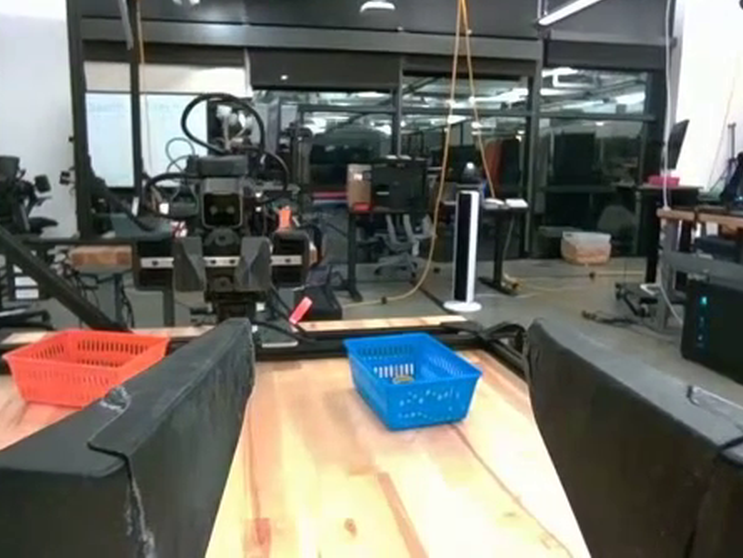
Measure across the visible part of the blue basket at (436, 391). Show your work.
Real size ≈ 14.1 cm
Opposite edges: (355, 387), (478, 370)
Apparent size = √((478 - 355)² + (387 - 370)²) = 124 px
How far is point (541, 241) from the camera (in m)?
5.211
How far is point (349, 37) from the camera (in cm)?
433.9
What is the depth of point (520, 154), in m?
4.732
